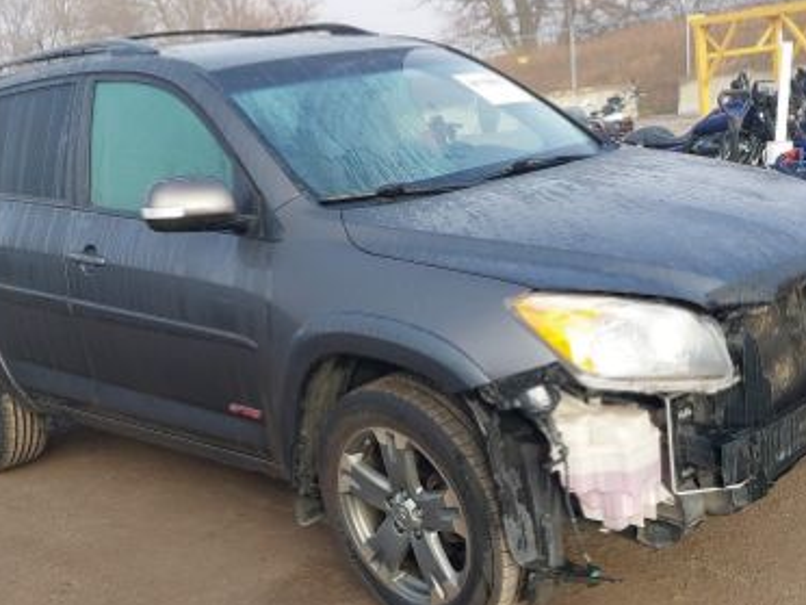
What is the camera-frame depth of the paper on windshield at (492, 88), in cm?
467.2
